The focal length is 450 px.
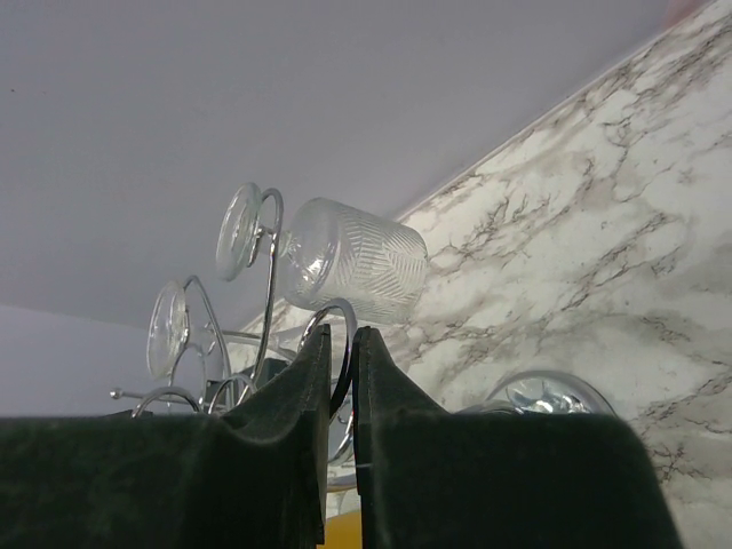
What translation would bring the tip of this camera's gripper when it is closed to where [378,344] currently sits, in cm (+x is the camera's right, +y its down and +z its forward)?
(0.8, -0.1, -2.4)

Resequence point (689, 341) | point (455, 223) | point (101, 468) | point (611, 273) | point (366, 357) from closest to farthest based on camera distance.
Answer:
point (101, 468) < point (366, 357) < point (689, 341) < point (611, 273) < point (455, 223)

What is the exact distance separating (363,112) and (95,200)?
0.416 m

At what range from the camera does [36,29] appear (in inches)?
16.86

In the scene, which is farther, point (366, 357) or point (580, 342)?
point (580, 342)

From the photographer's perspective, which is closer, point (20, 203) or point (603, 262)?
point (603, 262)

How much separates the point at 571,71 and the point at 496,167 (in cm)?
13.5

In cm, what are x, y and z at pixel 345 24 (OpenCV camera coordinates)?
(-2.3, -25.2, 44.3)

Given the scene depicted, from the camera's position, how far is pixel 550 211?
0.498 metres

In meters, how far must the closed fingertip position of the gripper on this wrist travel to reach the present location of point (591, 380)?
0.346

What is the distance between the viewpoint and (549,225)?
19.42 inches

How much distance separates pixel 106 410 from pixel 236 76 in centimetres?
76.6

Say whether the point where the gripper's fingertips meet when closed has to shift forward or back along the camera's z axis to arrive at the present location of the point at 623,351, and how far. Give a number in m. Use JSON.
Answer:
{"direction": "forward", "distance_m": 0.249}

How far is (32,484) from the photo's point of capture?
30mm

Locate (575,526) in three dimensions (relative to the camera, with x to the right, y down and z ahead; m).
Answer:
(0.013, 0.016, 0.028)

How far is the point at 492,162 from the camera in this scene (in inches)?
23.12

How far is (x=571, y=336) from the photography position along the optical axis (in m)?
0.439

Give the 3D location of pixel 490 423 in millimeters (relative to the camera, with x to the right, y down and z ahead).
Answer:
(9, 11, 33)

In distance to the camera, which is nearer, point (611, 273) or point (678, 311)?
point (678, 311)

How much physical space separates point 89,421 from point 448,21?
0.502m

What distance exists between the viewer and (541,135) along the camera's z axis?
53.8 centimetres

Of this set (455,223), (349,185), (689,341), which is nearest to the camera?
(689,341)

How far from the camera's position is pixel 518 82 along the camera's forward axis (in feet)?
1.684

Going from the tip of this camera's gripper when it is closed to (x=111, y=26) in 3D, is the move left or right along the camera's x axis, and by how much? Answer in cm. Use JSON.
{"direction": "left", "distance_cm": 24.5}

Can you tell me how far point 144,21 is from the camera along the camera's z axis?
1.406ft

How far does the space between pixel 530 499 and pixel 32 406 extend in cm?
106.4

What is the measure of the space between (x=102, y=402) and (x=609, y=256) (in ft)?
3.161
